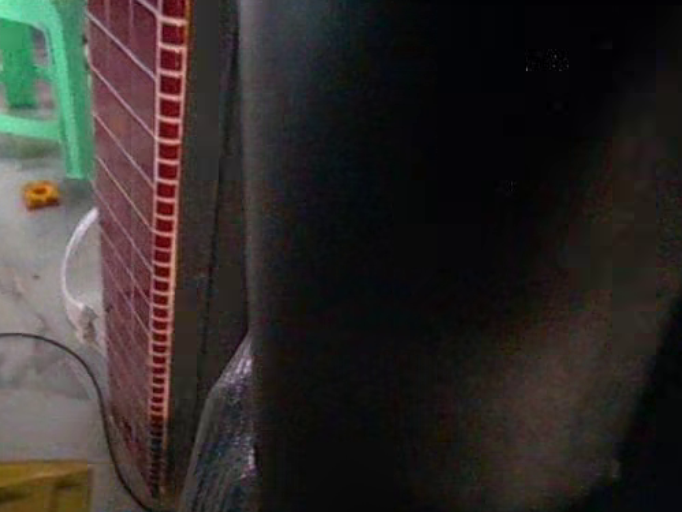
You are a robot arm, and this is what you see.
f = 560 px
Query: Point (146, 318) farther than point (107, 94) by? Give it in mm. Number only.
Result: 89
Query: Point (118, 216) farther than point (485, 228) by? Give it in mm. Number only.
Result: 519
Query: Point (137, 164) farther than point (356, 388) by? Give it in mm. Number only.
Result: 427
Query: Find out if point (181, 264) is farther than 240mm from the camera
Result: Yes.
